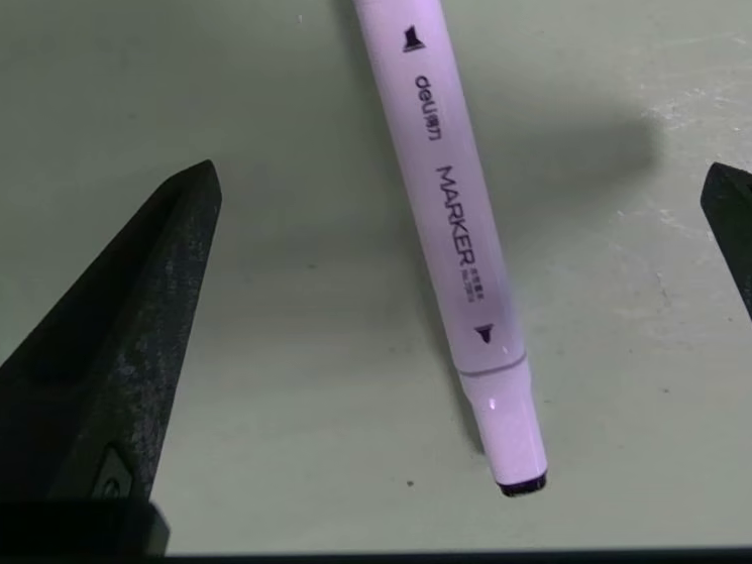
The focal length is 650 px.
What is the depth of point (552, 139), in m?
0.141
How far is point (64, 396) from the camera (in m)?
0.071
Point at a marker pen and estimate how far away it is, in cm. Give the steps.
Location: (435, 171)
Edges: (401, 170), (478, 151)
Span in the image = √((478 − 401)² + (170 − 151)²) = 79 px
True span ≈ 1.5 cm
Distance from the camera = focal length × true span / span in the image = 650 × 1.5 / 79 = 12.3 cm
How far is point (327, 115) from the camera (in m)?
0.138
